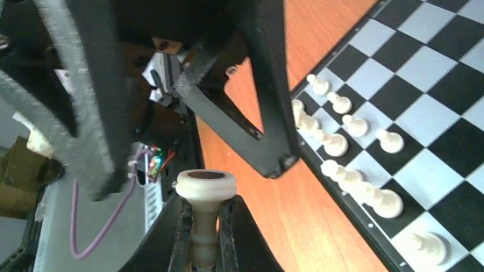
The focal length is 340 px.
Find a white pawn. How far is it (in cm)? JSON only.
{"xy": [391, 141], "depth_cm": 25.8}
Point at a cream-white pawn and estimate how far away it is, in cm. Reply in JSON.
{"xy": [358, 126], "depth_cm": 28.2}
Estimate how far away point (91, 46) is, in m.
0.079
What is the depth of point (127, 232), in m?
0.501
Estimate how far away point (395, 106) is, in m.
0.274
